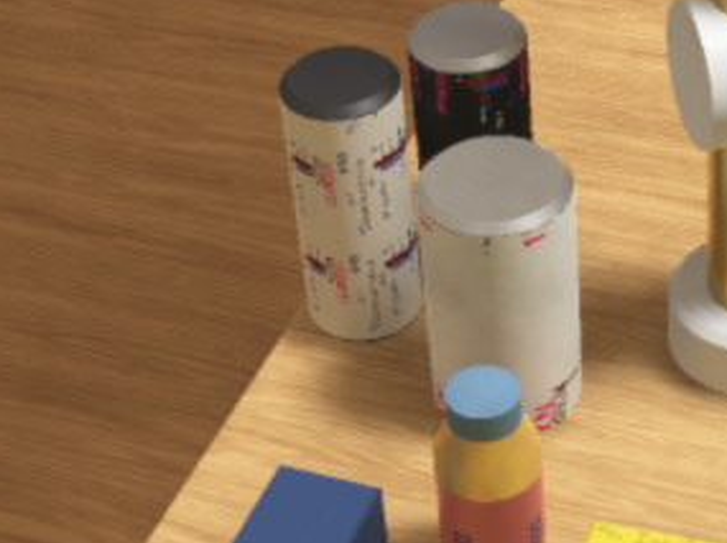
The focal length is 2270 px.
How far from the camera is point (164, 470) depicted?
7.680 feet

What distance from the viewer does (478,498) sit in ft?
2.896

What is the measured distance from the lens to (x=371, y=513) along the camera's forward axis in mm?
899

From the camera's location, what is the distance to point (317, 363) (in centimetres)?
103.9

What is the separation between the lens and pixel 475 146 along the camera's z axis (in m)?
0.951
